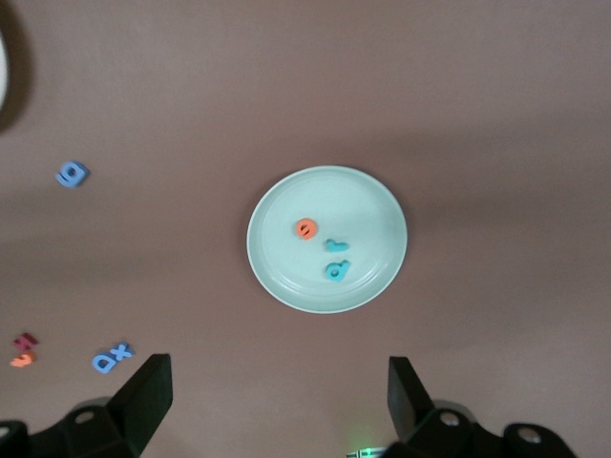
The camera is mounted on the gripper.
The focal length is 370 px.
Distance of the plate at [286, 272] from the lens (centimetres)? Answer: 49.3 centimeters
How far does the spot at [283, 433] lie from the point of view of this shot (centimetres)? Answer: 61.1 centimeters
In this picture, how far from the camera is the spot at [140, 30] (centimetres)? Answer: 39.0 centimeters
